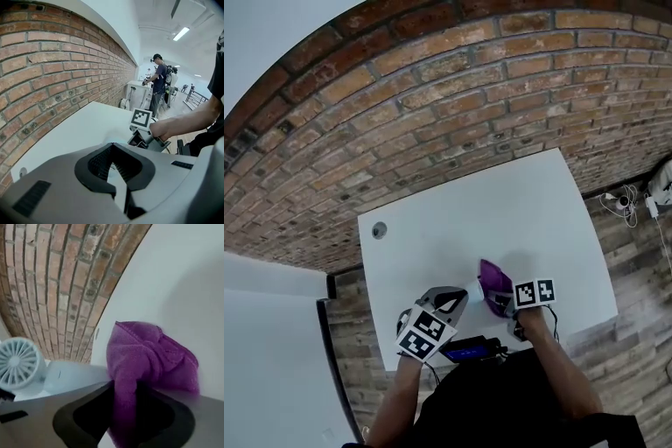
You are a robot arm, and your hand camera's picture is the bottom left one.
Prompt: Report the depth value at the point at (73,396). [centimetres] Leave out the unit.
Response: 7.1

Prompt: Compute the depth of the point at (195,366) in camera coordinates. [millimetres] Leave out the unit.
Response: 90

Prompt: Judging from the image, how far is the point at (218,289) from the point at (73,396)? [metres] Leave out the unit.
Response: 0.155

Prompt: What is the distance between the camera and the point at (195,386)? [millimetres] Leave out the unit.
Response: 86

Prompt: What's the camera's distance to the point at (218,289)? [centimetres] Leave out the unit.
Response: 6.3

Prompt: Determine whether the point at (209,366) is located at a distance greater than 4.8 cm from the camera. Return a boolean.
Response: true

